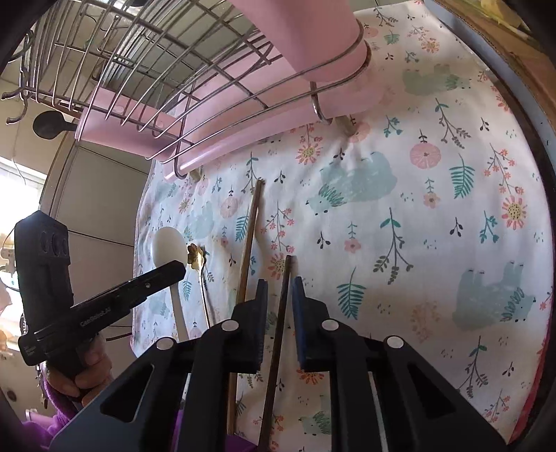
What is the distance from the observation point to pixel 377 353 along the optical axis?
0.064 metres

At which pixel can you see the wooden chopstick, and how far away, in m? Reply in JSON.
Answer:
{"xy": [252, 229], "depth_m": 0.175}

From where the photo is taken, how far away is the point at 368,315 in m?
0.116

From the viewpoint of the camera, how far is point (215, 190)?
0.704ft

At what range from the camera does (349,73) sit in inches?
4.09

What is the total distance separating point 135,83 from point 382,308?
1.192 metres

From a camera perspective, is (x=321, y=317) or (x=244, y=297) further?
(x=244, y=297)

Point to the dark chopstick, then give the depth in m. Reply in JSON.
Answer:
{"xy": [280, 313], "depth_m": 0.147}

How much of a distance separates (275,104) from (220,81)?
0.354 feet

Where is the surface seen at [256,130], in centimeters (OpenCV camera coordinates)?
(-1.8, -8.0, 15.8)

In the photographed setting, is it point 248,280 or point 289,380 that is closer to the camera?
point 289,380

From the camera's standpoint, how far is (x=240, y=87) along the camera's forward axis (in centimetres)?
12.0

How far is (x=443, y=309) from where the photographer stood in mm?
90

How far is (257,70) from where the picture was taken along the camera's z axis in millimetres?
160

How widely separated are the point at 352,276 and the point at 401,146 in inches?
3.71

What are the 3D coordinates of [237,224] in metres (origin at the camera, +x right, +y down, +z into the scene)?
(-0.037, -0.004, 0.187)

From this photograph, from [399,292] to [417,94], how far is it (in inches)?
5.79

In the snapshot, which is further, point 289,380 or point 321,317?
point 289,380

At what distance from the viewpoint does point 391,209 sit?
12.0 centimetres
